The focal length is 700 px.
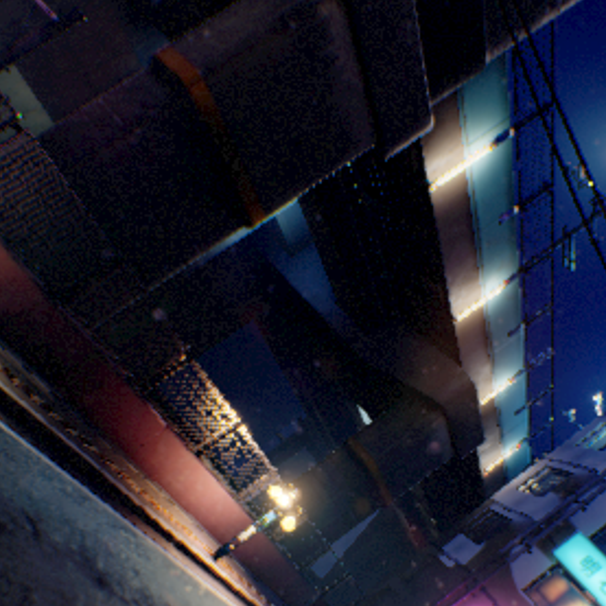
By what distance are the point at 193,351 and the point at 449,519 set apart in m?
17.8

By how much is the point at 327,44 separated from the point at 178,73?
2.69m

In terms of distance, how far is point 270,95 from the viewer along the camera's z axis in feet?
44.3

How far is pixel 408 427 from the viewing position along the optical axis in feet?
74.9

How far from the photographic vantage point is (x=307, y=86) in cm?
1379

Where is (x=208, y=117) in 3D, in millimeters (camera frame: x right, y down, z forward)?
(-1566, -3034, 13097)

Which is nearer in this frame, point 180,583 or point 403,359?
point 180,583

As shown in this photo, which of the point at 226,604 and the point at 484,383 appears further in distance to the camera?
the point at 484,383

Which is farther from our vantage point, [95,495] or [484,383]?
[484,383]

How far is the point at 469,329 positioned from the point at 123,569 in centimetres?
1537

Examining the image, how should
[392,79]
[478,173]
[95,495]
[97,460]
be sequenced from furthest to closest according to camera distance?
1. [478,173]
2. [392,79]
3. [97,460]
4. [95,495]

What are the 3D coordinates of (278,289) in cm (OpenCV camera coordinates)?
(-93, -32, 3014)

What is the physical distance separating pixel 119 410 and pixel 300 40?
731 cm

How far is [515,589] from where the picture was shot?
22.5 m

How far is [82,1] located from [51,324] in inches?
477

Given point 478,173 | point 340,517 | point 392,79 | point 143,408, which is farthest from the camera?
point 340,517

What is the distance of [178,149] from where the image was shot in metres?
13.2

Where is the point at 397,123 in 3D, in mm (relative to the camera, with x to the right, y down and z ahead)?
(1969, -3482, 15205)

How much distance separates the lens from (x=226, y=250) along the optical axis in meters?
30.0

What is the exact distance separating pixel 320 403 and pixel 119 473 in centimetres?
4206

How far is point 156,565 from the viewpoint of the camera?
1095 cm

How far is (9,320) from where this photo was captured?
11247 millimetres

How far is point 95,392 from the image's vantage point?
12796 millimetres
